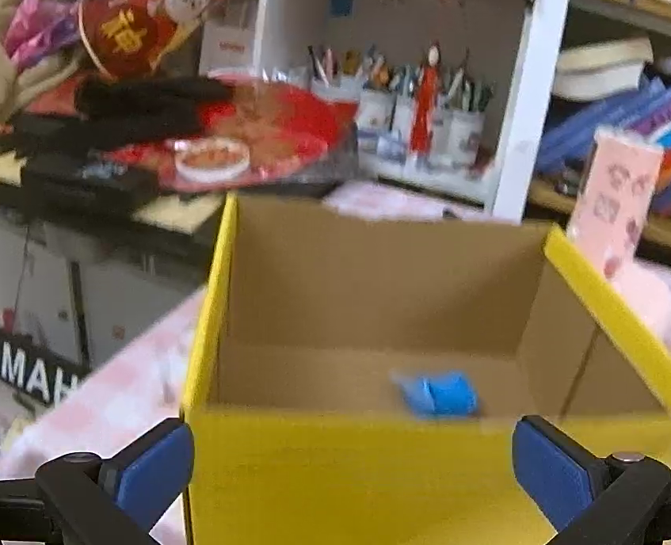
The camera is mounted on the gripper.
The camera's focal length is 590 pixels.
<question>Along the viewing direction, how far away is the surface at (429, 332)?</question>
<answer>448 millimeters from the camera.</answer>
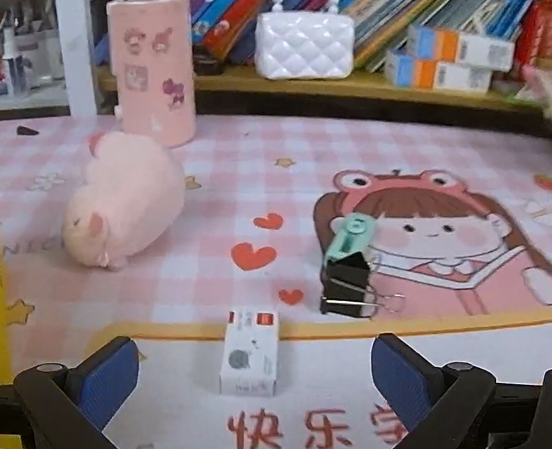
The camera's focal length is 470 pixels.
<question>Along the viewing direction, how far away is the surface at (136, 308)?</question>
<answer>303 millimeters from the camera.</answer>
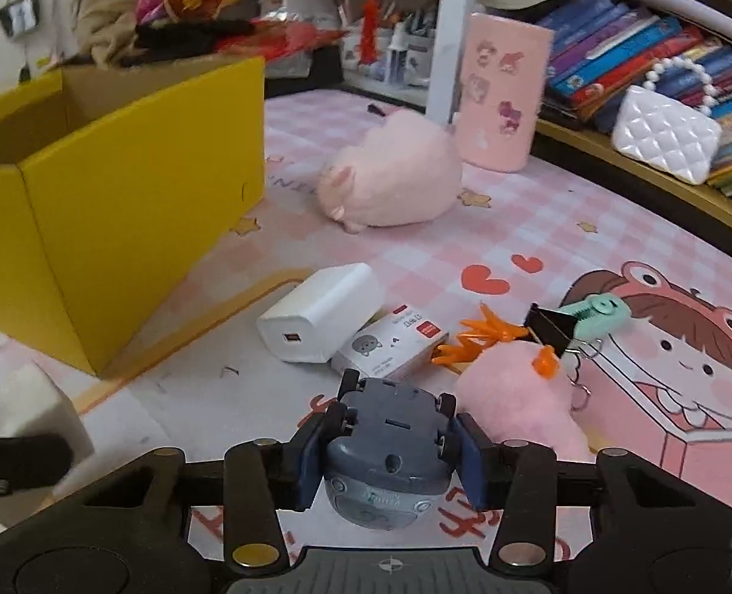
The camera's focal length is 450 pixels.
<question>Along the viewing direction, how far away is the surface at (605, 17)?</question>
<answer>438 millimeters from the camera.</answer>
